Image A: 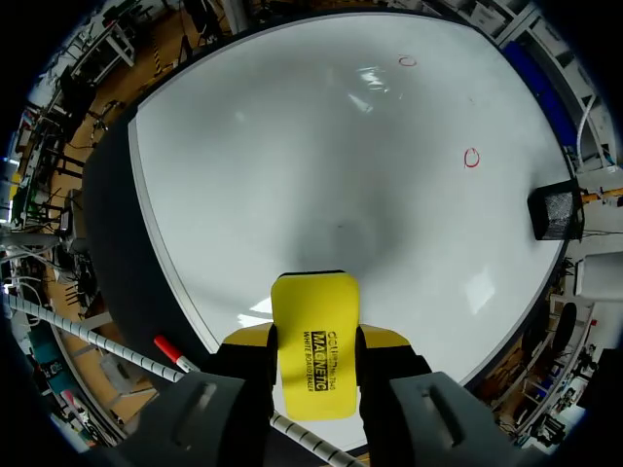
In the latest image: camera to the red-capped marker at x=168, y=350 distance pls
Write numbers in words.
Sixteen centimetres
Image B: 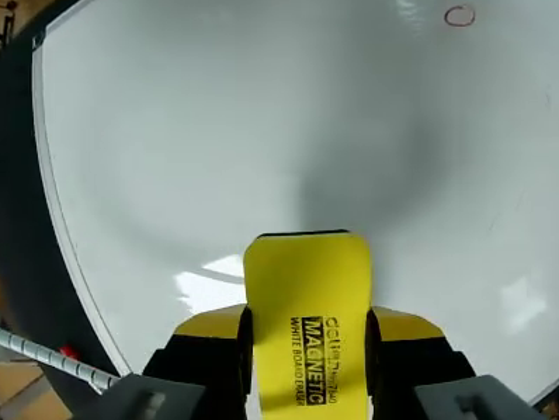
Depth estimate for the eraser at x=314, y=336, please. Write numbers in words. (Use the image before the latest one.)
Ten centimetres
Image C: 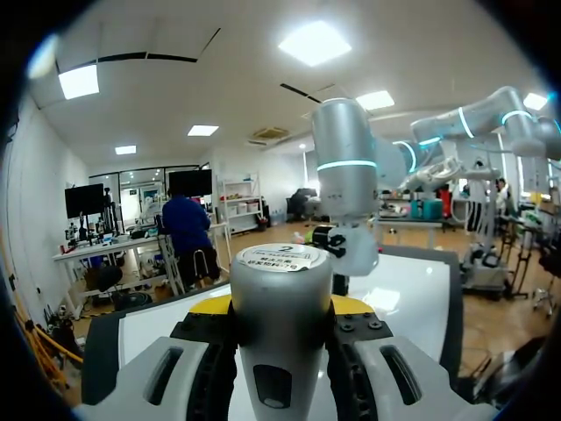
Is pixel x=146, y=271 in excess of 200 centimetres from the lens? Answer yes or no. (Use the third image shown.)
Yes
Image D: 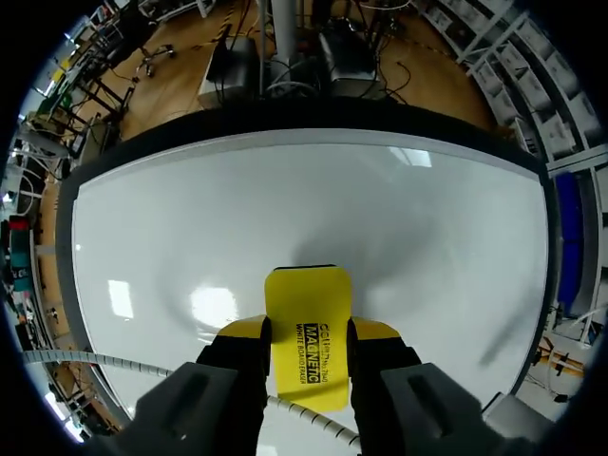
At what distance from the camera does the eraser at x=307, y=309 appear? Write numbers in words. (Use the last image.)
Ten centimetres
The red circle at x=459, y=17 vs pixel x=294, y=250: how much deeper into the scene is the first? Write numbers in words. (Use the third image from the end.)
Seven centimetres
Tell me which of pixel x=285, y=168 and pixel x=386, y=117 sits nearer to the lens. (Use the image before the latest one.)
Pixel x=386, y=117
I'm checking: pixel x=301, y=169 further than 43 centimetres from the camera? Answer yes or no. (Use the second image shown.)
No
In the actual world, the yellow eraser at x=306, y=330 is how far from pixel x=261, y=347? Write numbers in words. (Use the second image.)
Two centimetres
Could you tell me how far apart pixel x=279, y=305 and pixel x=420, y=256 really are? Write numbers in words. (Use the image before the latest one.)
Seventy-six centimetres
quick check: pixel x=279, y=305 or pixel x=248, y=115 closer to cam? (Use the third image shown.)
Pixel x=279, y=305
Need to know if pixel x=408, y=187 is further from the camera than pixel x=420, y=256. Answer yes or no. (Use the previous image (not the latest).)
Yes
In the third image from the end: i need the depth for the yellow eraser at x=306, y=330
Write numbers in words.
Ten centimetres
